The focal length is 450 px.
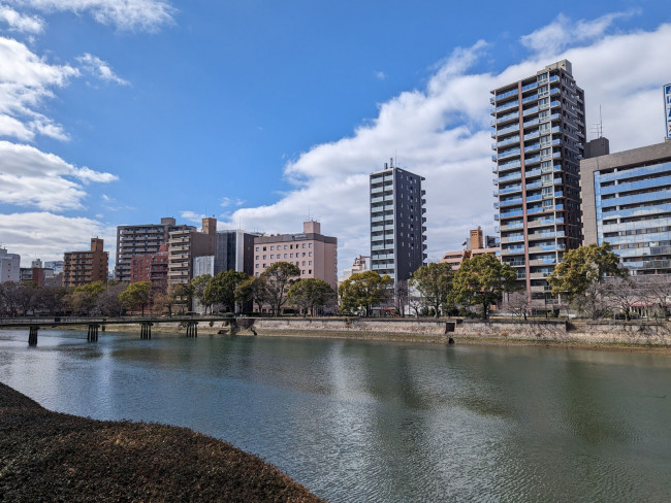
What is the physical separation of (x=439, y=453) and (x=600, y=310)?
4257cm

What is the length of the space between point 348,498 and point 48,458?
7746mm

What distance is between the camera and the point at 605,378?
101ft

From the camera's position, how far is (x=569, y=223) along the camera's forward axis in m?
76.8

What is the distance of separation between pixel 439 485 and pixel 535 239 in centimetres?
7222

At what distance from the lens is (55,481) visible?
8.47m

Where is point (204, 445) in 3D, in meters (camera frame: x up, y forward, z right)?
(-4.93, 11.30, -3.31)

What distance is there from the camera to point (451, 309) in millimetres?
68875

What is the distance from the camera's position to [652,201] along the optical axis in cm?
6656

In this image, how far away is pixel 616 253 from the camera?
68375mm

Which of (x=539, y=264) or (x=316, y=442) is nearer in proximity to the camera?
(x=316, y=442)

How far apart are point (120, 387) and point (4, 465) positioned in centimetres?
2226

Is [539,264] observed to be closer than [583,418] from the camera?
No

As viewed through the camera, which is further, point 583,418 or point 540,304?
point 540,304

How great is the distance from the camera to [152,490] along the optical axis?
28.0 feet

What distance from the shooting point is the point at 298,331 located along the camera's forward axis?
7500 centimetres

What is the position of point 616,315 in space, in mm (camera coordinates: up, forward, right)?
(-7455, 51531, 32506)

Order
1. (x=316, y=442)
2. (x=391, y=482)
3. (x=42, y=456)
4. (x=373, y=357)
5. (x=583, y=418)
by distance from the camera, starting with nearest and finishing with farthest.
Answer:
(x=42, y=456)
(x=391, y=482)
(x=316, y=442)
(x=583, y=418)
(x=373, y=357)

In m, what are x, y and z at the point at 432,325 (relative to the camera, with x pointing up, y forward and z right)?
(-10.33, 62.41, 13.51)

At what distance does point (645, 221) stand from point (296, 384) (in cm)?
6253

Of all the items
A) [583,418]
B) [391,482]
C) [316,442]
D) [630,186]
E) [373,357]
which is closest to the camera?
[391,482]

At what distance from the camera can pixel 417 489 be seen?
13344mm

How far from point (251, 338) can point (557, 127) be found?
63.6m
